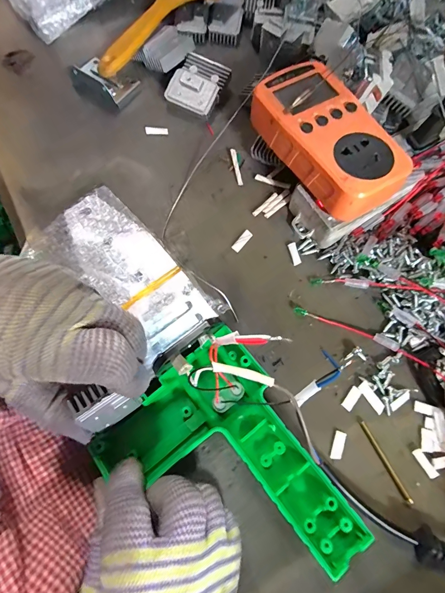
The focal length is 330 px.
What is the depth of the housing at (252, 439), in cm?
21.0
